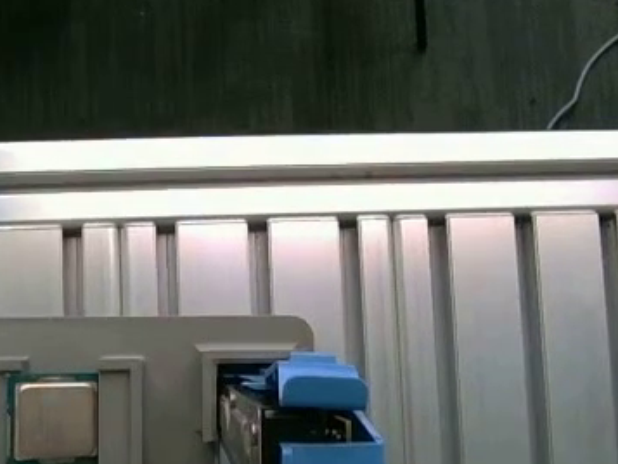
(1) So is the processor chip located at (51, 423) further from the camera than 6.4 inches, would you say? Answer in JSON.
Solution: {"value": true}
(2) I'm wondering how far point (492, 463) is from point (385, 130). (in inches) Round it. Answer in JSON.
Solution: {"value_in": 37}
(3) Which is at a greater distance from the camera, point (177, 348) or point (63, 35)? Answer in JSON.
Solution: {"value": "point (63, 35)"}
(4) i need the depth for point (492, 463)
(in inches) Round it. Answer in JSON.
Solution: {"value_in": 12}
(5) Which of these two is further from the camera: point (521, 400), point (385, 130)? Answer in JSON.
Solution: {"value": "point (385, 130)"}
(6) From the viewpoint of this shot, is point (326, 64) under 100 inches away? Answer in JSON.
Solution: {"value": true}
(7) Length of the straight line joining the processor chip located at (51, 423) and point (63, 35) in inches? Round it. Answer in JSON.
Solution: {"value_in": 40}
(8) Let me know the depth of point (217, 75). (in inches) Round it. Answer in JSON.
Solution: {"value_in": 46}
